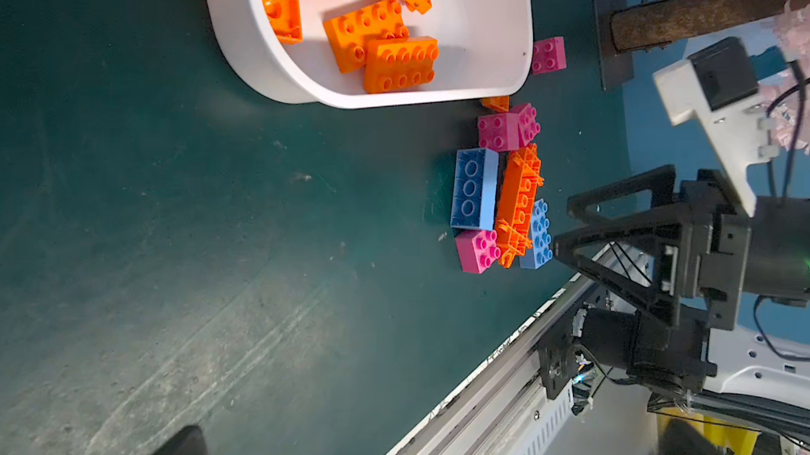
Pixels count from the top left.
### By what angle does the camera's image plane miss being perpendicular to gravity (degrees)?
45

